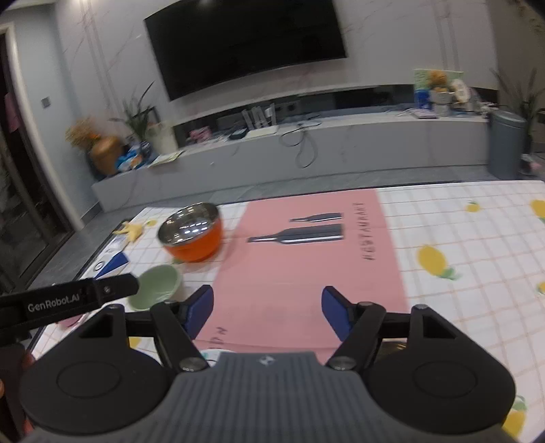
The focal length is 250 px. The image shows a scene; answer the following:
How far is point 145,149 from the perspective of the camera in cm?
166.9

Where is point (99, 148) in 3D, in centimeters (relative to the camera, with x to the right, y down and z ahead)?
(-136.7, -65.7, 166.1)

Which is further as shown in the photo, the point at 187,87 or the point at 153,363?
the point at 187,87

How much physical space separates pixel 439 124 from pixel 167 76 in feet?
5.661

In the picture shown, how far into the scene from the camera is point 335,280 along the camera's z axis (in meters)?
0.345

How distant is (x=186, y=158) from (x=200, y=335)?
147.8 cm

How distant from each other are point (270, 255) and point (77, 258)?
179.0cm

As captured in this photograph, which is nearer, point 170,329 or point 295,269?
point 170,329

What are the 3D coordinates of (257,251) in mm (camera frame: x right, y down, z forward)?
(-19, 37, 440)

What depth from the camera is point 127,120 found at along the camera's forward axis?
162.1cm

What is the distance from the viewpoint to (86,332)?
6.2 centimetres

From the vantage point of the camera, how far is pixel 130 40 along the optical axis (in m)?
1.278

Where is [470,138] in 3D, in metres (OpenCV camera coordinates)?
(1.228, -0.551, 1.112)

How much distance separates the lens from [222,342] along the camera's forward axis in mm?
303

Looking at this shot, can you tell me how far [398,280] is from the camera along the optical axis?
31.3 centimetres

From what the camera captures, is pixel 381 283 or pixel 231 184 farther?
pixel 231 184

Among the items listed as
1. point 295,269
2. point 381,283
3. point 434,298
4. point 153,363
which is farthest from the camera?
point 295,269

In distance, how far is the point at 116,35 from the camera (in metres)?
1.252

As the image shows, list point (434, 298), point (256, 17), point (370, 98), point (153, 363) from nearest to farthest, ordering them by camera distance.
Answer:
point (153, 363) < point (434, 298) < point (256, 17) < point (370, 98)

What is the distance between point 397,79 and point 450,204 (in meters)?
1.302

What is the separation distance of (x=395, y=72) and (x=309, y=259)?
1.501 meters

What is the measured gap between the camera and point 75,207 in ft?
6.099

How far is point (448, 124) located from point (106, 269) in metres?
1.683
